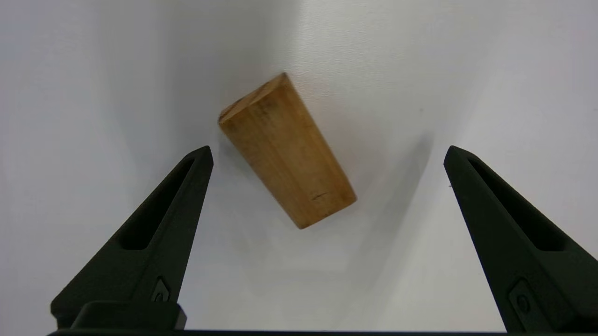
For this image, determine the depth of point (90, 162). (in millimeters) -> 160
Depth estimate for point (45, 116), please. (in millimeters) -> 147
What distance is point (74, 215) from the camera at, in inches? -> 7
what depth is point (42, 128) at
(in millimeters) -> 149
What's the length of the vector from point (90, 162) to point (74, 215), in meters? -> 0.04
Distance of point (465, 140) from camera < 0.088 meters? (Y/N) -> N
